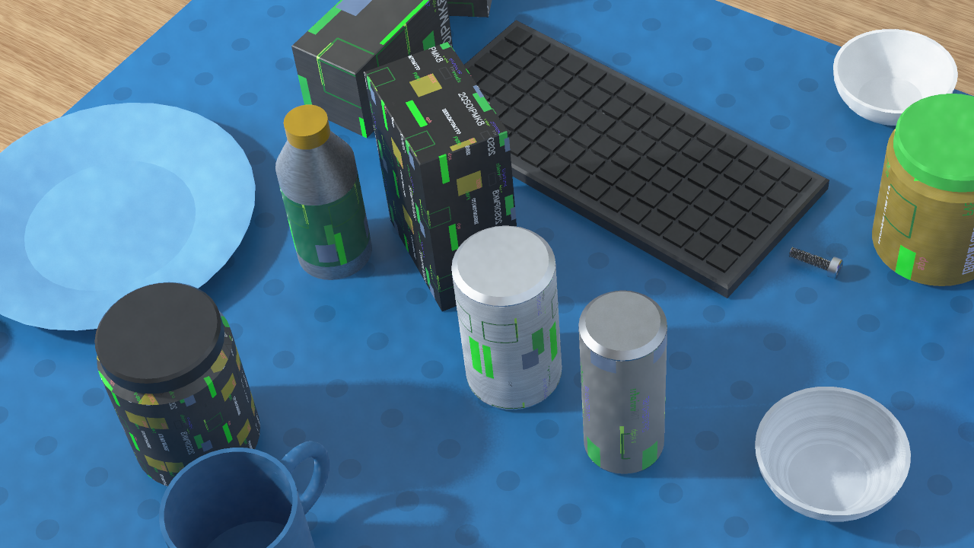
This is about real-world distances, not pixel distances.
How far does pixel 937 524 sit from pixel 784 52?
0.440 meters

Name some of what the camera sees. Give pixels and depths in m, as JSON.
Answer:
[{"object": "bowl", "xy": [832, 453], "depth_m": 1.038}, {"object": "jar", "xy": [174, 377], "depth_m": 0.968}]

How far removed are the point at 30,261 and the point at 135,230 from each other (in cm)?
8.1

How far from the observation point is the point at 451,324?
3.718ft

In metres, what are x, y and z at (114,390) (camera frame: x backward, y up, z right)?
(-0.986, -0.072, -0.230)

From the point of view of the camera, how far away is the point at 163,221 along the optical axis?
121.1 cm

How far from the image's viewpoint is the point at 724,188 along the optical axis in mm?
1174

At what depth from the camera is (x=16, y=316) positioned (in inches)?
44.92

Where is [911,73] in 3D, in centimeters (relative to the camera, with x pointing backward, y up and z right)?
(-124.8, 15.7, 33.2)

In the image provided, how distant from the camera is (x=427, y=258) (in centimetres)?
111.7

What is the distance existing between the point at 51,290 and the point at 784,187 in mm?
543

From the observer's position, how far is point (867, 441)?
103.3cm

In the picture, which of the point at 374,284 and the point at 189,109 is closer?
the point at 374,284

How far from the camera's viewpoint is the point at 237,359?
1.017 m

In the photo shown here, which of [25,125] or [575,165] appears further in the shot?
[25,125]

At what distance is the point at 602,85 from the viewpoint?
1.251m

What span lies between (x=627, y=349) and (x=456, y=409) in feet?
0.603
